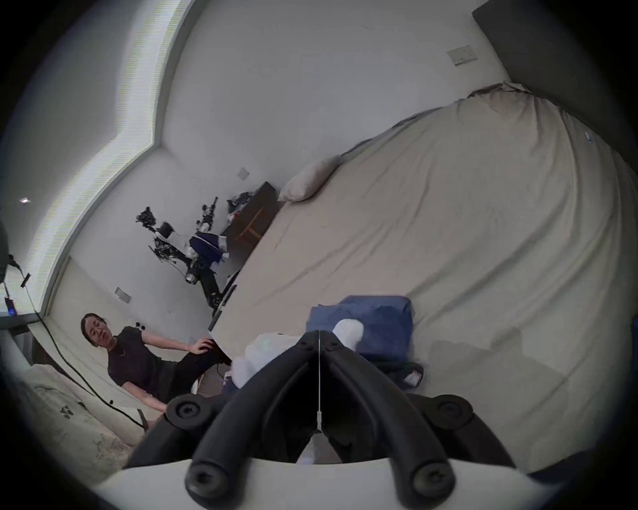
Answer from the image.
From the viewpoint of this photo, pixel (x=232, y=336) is 28.5 inches away.
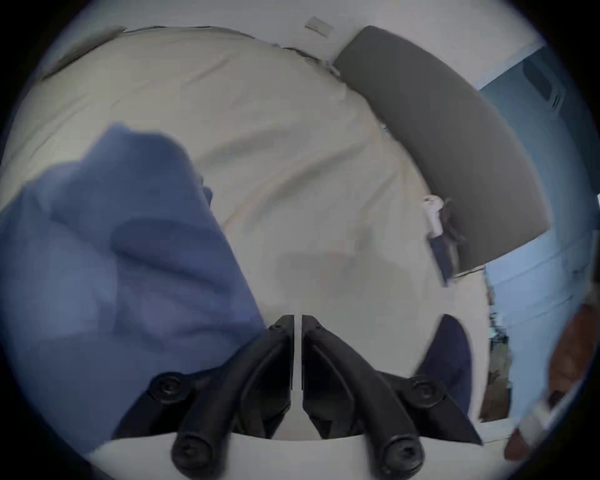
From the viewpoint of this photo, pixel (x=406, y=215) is 13.3 inches away.
